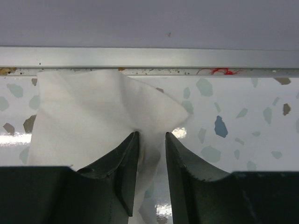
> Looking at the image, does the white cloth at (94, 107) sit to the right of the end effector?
no
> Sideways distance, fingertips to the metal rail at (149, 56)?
About 0.1 in to the left, I think.
